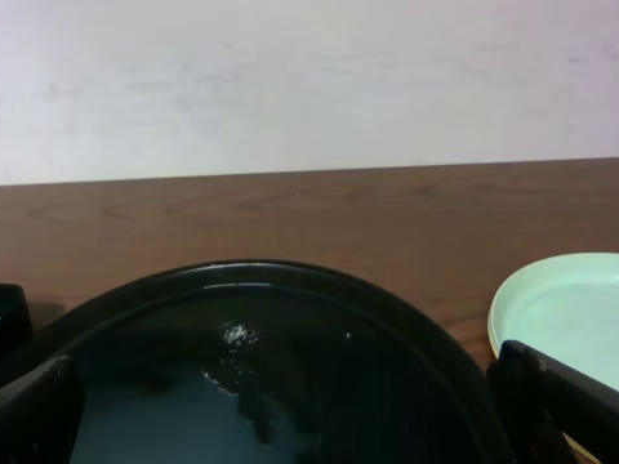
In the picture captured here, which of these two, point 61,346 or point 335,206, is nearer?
point 61,346

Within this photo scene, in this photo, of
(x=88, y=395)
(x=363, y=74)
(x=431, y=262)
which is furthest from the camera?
(x=363, y=74)

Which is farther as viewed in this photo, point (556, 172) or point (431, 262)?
point (556, 172)

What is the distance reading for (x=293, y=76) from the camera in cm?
54.7

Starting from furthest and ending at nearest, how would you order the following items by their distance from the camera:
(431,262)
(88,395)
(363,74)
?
1. (363,74)
2. (431,262)
3. (88,395)

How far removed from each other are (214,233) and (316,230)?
0.116 metres

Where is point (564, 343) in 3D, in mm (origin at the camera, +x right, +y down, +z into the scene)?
(172, 76, 297)

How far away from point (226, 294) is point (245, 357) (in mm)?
78

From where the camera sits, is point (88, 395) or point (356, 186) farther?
point (356, 186)

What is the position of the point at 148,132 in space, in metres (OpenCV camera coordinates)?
(-0.233, -0.145, 0.588)

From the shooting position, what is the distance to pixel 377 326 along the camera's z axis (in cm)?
32.7

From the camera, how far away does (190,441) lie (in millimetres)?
256

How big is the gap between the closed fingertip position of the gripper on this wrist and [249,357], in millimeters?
228

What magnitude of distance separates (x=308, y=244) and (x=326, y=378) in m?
0.178

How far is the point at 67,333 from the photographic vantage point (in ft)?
1.069

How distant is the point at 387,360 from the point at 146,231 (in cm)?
32.5

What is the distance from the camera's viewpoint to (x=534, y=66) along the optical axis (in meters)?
0.537

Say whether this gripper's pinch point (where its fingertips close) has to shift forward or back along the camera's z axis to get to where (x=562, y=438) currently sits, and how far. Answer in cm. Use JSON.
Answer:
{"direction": "back", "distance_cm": 2.5}

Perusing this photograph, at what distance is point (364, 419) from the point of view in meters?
0.266

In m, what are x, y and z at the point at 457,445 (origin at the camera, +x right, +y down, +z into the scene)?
(0.085, 0.124, 0.249)

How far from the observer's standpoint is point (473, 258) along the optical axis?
0.412 metres

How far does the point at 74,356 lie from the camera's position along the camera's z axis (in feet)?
1.038

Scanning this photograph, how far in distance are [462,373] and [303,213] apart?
27.8cm

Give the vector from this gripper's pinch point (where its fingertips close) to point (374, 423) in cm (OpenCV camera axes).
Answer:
(4.8, 8.5, 16.9)

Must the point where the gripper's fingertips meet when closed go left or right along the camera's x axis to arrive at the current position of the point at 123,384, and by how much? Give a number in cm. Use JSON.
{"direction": "left", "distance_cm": 12.7}

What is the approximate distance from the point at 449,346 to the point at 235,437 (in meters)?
0.154

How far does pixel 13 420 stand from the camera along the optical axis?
7.0cm
